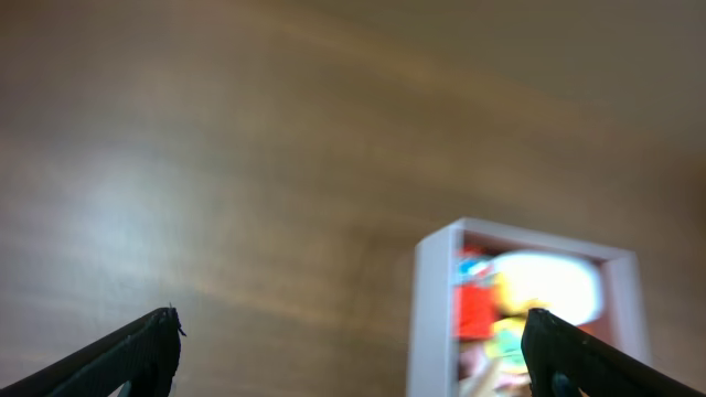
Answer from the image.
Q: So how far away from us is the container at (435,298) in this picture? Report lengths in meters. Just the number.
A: 0.350
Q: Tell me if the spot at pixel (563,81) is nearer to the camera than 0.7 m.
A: Yes.
